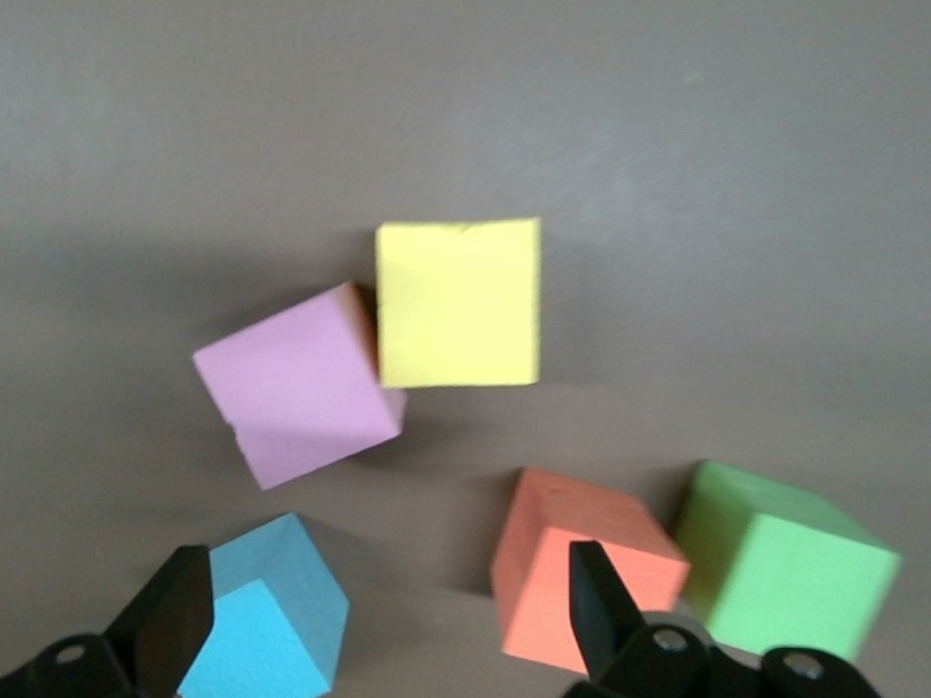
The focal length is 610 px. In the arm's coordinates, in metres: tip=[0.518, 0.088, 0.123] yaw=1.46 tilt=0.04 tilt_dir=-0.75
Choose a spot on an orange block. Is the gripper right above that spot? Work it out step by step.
Orange block: at (543, 598)
Going straight down, the gripper lands at: (413, 413)
Offset right in the image ≈ 0.054 m
Offset up in the image ≈ -0.060 m
Image right, in the arm's axes = (cos(yaw), sin(yaw)) = (cos(1.46), sin(1.46)) = (0.111, 0.994)
Image up, in the arm's axes = (-sin(yaw), cos(yaw)) = (-0.994, 0.111)
Move = offset right × image right + offset up × image up = 0.054 × (0.111, 0.994) + (-0.060) × (-0.994, 0.111) = (0.066, 0.047) m
Goal = tip + move = (0.518, 0.088) + (0.066, 0.047) = (0.584, 0.135) m
Length of the move = √(0.066² + 0.047²) = 0.081 m
Lined up (within 0.02 m)? 0.081 ≥ 0.02, so no
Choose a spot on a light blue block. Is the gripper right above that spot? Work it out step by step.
Light blue block: at (263, 618)
Going straight down, the gripper lands at: (413, 413)
Offset right in the image ≈ -0.059 m
Offset up in the image ≈ -0.066 m
Image right, in the arm's axes = (cos(yaw), sin(yaw)) = (cos(1.46), sin(1.46)) = (0.111, 0.994)
Image up, in the arm's axes = (-sin(yaw), cos(yaw)) = (-0.994, 0.111)
Move = offset right × image right + offset up × image up = -0.059 × (0.111, 0.994) + (-0.066) × (-0.994, 0.111) = (0.059, -0.066) m
Goal = tip + move = (0.518, 0.088) + (0.059, -0.066) = (0.577, 0.022) m
Length of the move = √(0.059² + (-0.066)²) = 0.089 m
Lined up (within 0.02 m)? 0.089 ≥ 0.02, so no
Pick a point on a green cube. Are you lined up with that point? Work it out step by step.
Green cube: at (782, 579)
Going straight down, the gripper lands at: (413, 413)
Offset right in the image ≈ 0.151 m
Offset up in the image ≈ -0.056 m
Image right, in the arm's axes = (cos(yaw), sin(yaw)) = (cos(1.46), sin(1.46)) = (0.111, 0.994)
Image up, in the arm's axes = (-sin(yaw), cos(yaw)) = (-0.994, 0.111)
Move = offset right × image right + offset up × image up = 0.151 × (0.111, 0.994) + (-0.056) × (-0.994, 0.111) = (0.072, 0.144) m
Goal = tip + move = (0.518, 0.088) + (0.072, 0.144) = (0.590, 0.232) m
Length of the move = √(0.072² + 0.144²) = 0.161 m
Lined up (within 0.02 m)? 0.161 ≥ 0.02, so no
